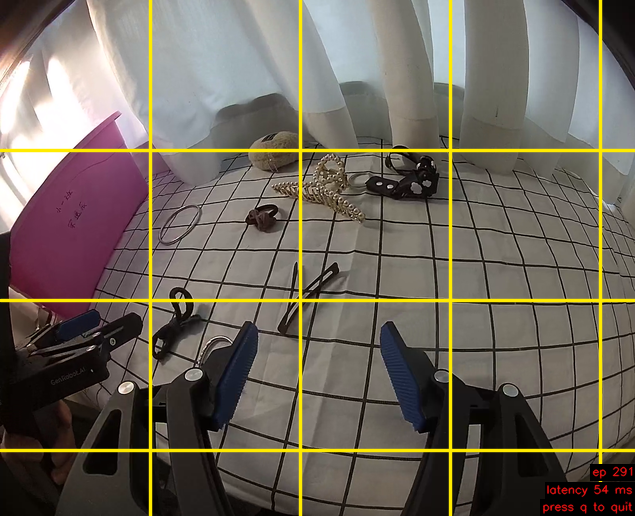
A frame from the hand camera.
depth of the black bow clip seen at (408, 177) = 0.22 m
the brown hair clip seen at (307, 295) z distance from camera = 0.19 m
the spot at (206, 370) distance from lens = 0.08 m
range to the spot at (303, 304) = 0.19 m
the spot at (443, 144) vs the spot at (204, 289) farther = the spot at (443, 144)
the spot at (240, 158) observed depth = 0.36 m
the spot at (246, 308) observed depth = 0.20 m
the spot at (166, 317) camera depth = 0.21 m
